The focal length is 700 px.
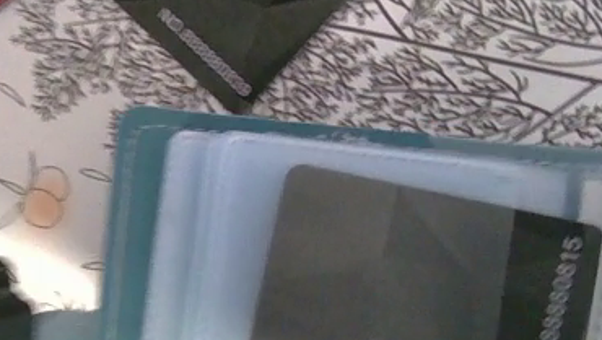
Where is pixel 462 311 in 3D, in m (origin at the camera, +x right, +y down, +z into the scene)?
(0.027, 0.025, 0.127)

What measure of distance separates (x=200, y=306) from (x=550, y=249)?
2.42 inches

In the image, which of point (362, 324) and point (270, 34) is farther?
point (270, 34)

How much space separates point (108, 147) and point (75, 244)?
0.024 metres

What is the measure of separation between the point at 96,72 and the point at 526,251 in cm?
9.7

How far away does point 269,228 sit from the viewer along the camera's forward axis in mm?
125

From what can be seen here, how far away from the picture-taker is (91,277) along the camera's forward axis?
15.4cm

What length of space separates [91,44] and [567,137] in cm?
10.0

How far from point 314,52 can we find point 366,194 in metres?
0.037

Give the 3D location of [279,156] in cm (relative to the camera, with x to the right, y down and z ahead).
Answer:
(-0.4, -0.2, 12.5)

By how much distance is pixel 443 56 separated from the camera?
0.144 metres

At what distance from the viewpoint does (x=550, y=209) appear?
0.130 meters

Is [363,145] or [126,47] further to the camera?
[126,47]

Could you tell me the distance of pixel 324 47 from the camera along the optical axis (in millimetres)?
148

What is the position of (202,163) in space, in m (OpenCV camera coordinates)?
(-0.018, -0.001, 0.125)

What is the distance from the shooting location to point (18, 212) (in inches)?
6.24

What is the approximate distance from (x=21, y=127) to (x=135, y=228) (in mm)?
54

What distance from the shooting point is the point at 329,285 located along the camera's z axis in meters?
0.125

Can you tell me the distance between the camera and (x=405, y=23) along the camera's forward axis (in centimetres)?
14.6

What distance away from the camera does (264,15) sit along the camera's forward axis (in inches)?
5.93
